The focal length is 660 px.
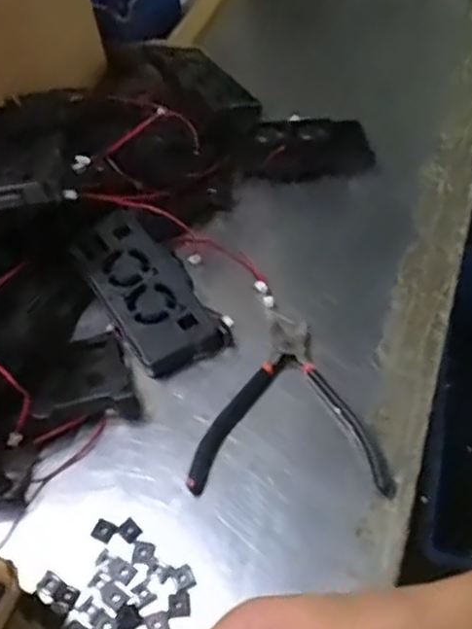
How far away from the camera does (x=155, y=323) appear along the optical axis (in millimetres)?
493

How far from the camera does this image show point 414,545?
0.846m

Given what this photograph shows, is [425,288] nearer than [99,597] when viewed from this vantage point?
No

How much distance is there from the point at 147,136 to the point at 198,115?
79mm

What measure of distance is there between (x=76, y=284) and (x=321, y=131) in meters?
0.266

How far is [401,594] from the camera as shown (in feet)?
0.930

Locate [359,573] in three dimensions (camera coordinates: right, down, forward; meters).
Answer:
(0.072, 0.152, 0.382)

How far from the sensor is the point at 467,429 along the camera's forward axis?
3.837 feet

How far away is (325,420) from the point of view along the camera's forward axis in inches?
17.69

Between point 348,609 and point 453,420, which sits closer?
point 348,609

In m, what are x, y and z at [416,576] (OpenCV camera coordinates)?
(0.236, 0.344, 0.854)

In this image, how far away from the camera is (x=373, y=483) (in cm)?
40.5

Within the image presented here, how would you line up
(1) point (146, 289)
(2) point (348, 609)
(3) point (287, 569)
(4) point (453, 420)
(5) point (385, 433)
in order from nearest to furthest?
(2) point (348, 609)
(3) point (287, 569)
(5) point (385, 433)
(1) point (146, 289)
(4) point (453, 420)

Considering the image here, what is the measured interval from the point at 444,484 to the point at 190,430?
2.908ft

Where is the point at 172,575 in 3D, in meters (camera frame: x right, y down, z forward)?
(-0.038, 0.155, 0.390)

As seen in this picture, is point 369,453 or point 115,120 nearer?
point 369,453

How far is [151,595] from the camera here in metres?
0.387

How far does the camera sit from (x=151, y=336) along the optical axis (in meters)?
0.489

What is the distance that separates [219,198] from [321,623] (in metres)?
0.407

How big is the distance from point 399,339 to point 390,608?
24.2 centimetres

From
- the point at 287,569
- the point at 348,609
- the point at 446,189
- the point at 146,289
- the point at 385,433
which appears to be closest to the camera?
the point at 348,609

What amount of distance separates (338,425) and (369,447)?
27 mm

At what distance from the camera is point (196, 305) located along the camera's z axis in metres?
0.505
